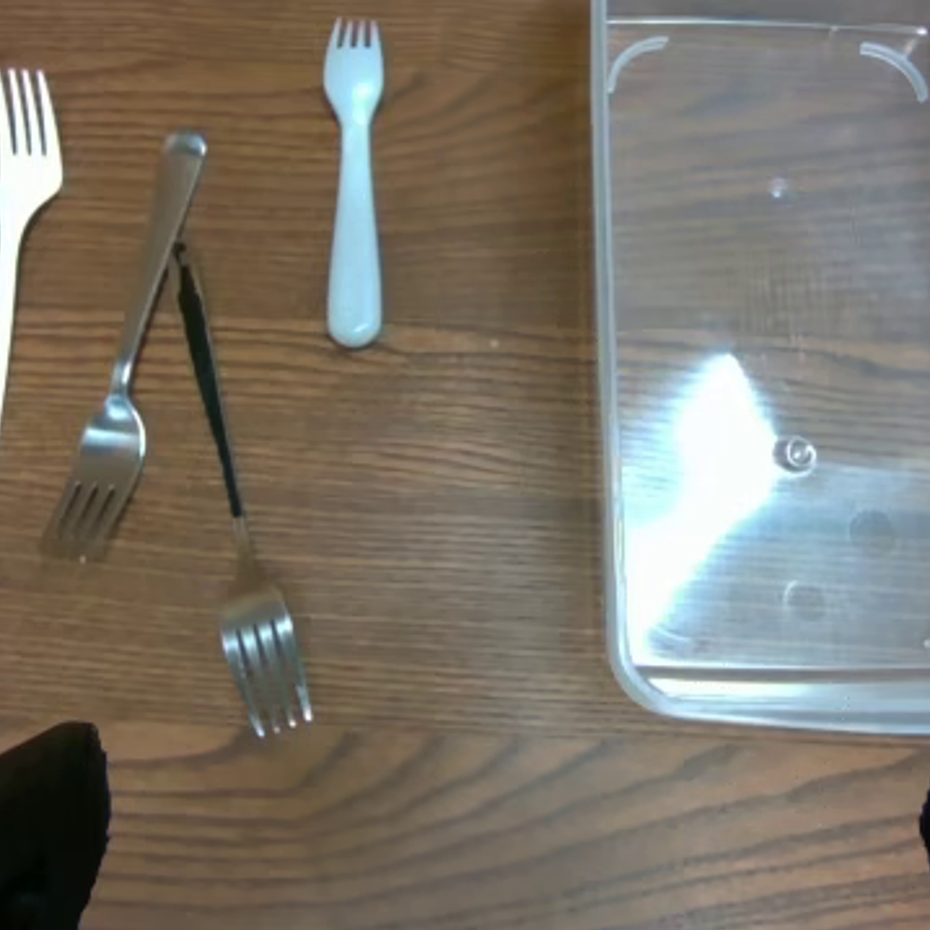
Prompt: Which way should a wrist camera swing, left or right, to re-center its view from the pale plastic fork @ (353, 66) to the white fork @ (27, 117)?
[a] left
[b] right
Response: a

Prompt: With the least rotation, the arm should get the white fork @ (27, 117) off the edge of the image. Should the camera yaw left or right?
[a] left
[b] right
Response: b

